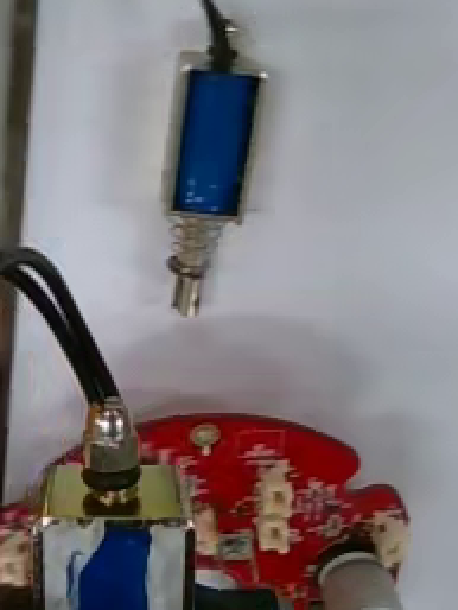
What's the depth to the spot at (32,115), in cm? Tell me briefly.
The estimated depth of the spot at (32,115) from the camera is 17.4cm.

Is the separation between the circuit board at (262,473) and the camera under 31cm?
yes

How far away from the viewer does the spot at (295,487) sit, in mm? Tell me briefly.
The estimated depth of the spot at (295,487) from the camera is 205mm.

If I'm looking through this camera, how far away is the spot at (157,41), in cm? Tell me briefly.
The spot at (157,41) appears at a camera distance of 17.2cm.

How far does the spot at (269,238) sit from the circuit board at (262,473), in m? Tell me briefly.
As the crow flies, the circuit board at (262,473) to the spot at (269,238) is 0.048m.

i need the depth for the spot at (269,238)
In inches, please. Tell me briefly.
The spot at (269,238) has a depth from the camera of 7.6in.

